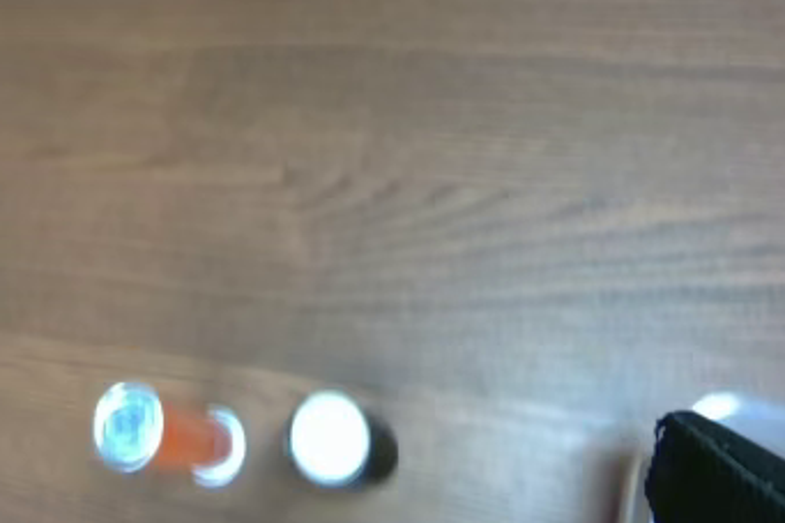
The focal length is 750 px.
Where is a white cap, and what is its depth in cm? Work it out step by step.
Pixel: (330, 425)
Endpoints: (329, 390), (329, 484)
Size in the image = 484 - 390 = 94 px
Real size ~ 3.5 cm
Distance = focal length * real size / size in the image = 750 * 3.5 / 94 = 27.9 cm
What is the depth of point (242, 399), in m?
0.41
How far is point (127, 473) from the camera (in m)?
0.40
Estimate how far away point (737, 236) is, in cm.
40.2
